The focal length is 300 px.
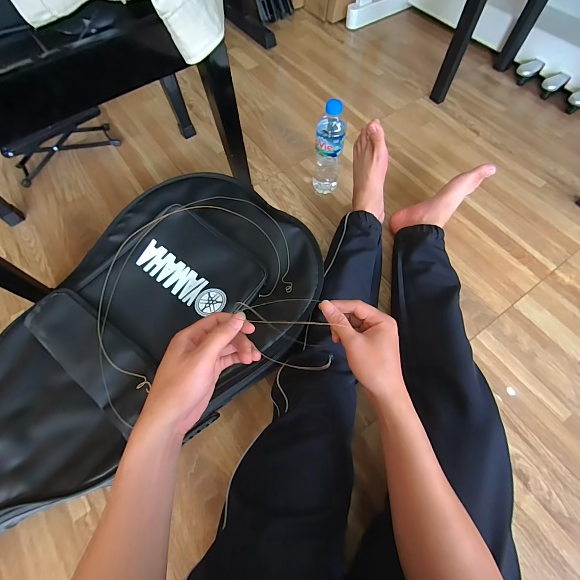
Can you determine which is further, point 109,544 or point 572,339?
point 572,339

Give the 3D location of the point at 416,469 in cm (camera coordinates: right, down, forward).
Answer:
(13.5, 19.3, 31.8)

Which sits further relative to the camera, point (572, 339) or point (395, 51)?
point (395, 51)

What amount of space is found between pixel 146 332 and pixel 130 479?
0.258 metres

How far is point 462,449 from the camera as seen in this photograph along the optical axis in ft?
1.268

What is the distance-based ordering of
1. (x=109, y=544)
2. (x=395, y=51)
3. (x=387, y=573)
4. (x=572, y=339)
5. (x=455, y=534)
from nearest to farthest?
(x=109, y=544)
(x=455, y=534)
(x=387, y=573)
(x=572, y=339)
(x=395, y=51)

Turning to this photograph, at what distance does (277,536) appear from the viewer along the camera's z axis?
33.2 centimetres

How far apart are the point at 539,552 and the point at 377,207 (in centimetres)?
62.5

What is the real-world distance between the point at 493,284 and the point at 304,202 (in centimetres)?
46.7

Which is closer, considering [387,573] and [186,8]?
[186,8]

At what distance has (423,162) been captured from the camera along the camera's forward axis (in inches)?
31.49

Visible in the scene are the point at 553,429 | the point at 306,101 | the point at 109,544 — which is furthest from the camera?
the point at 306,101

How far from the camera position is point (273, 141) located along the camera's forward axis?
851 millimetres

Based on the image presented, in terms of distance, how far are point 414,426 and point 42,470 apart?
501 mm

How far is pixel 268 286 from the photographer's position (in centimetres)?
51.6

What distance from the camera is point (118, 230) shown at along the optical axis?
22.26 inches

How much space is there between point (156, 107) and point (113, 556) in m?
1.087

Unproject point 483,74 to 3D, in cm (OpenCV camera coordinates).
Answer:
(62.4, -69.7, 95.8)

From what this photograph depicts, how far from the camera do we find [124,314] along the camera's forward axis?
1.638ft

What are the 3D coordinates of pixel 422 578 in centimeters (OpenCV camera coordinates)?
(13.5, 29.4, 30.2)

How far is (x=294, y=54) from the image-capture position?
104.9cm

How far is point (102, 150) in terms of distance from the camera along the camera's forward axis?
85.3cm

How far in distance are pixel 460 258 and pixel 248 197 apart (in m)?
0.486
